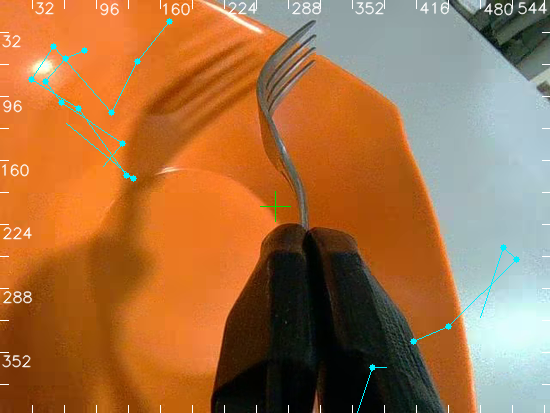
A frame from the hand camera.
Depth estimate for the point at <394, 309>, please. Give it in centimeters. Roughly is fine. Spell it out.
Seven centimetres.

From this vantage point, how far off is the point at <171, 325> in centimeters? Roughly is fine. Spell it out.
Fourteen centimetres.

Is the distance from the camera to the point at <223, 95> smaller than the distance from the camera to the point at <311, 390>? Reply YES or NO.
NO.

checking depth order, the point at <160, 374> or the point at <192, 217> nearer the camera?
The point at <160, 374>.

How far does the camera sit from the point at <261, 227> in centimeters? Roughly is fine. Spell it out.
Seventeen centimetres.

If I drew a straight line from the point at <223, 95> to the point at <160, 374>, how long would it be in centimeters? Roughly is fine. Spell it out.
Twelve centimetres.

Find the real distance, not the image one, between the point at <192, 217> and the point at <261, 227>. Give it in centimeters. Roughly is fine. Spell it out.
Three centimetres.

